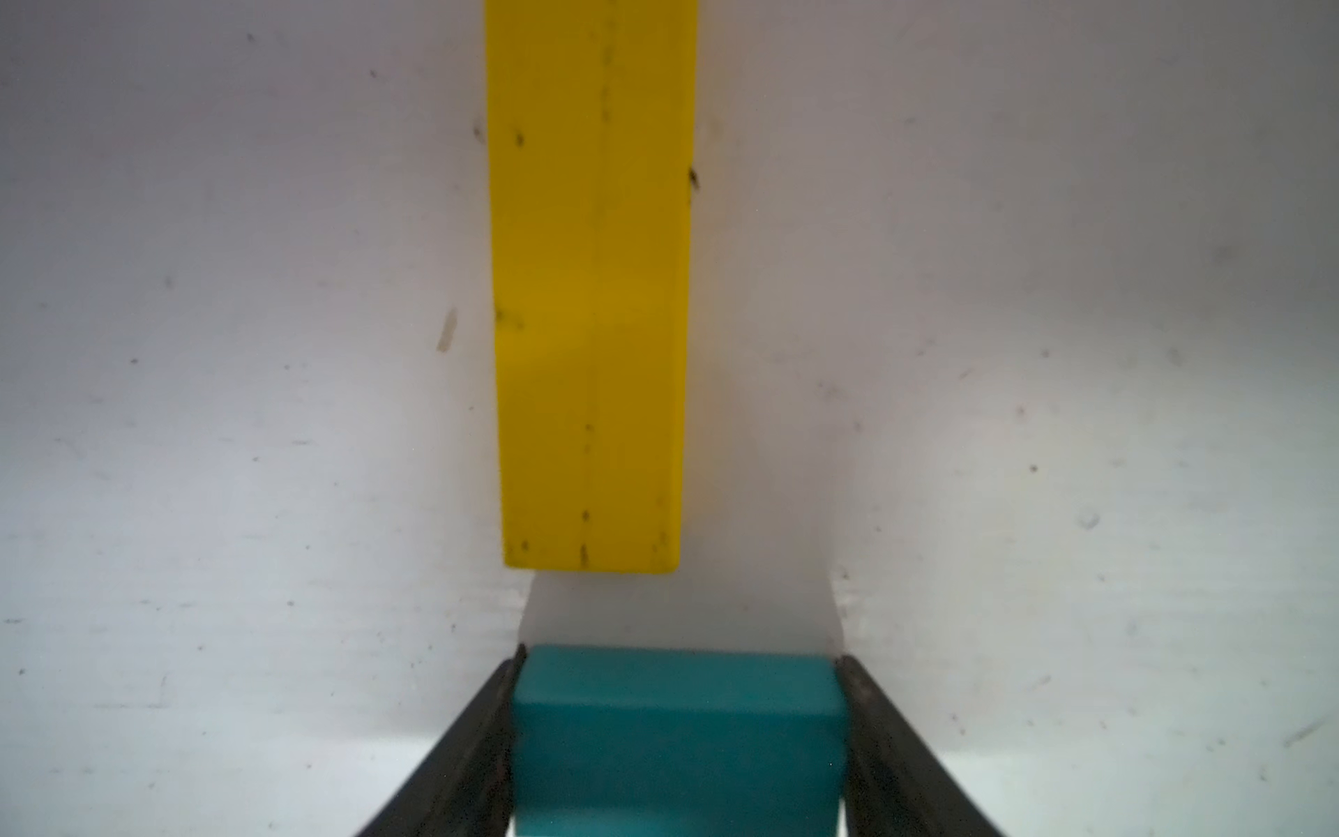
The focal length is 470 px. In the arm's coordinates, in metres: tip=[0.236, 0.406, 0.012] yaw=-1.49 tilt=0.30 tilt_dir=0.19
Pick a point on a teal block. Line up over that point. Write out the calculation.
Teal block: pixel (677, 731)
Going straight down, the gripper lands at: (671, 683)
Offset right in the image: about 0.002 m
Offset up in the image: about 0.005 m (as if seen from straight overhead; perspective puts the point's pixel below the landing spot)
Image right, in the arm's axes = (cos(yaw), sin(yaw)) = (cos(-1.49), sin(-1.49)) = (0.081, -0.997)
Image up, in the arm's axes = (-sin(yaw), cos(yaw)) = (0.997, 0.081)
Move = offset right * image right + offset up * image up = 0.002 * (0.081, -0.997) + 0.005 * (0.997, 0.081) = (0.005, -0.002) m
Goal = tip + move = (0.236, 0.406) + (0.005, -0.002) = (0.241, 0.404) m
Distance to move = sqrt(0.005^2 + (-0.002)^2) = 0.005 m
Lined up already (within 0.02 m)? 0.005 < 0.02, so yes
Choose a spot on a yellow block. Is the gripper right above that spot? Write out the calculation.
Yellow block: pixel (591, 289)
Going straight down, the gripper lands at: (671, 683)
Offset right in the image: about -0.011 m
Offset up in the image: about 0.071 m
Image right, in the arm's axes = (cos(yaw), sin(yaw)) = (cos(-1.49), sin(-1.49)) = (0.081, -0.997)
Image up, in the arm's axes = (-sin(yaw), cos(yaw)) = (0.997, 0.081)
Move = offset right * image right + offset up * image up = -0.011 * (0.081, -0.997) + 0.071 * (0.997, 0.081) = (0.070, 0.017) m
Goal = tip + move = (0.236, 0.406) + (0.070, 0.017) = (0.306, 0.423) m
Distance to move = sqrt(0.070^2 + 0.017^2) = 0.072 m
Lined up (within 0.02 m)? 0.072 >= 0.02, so no
